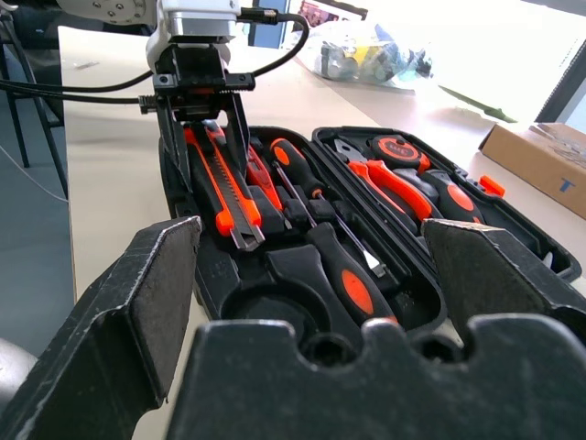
How far apart are the surface at <200, 302> and the surface at <385, 54> in real space, point to point in cm?
=> 63.3cm
Judging from the image, how far is the surface at <242, 258> from the surface at <483, 185> in cm?
=> 29.0cm
Which is closer to the camera if you compare the surface at <242, 258> and the surface at <483, 185>?
=> the surface at <242, 258>
Could you work out the distance between the surface at <420, 126> and the surface at <561, 194> in cm?
=> 22.1cm
Find the distance between the surface at <527, 179> and the camera. Report lengths in cm.
=> 49.1cm
How much distance separates the camera from the surface at <561, 194> in cm?
=> 45.6cm
depth from camera for the surface at <385, 54>
Report lengths in cm.
=> 67.3cm
At what distance from the camera does the surface at <420, 126> appear in cm?
=> 58.5cm
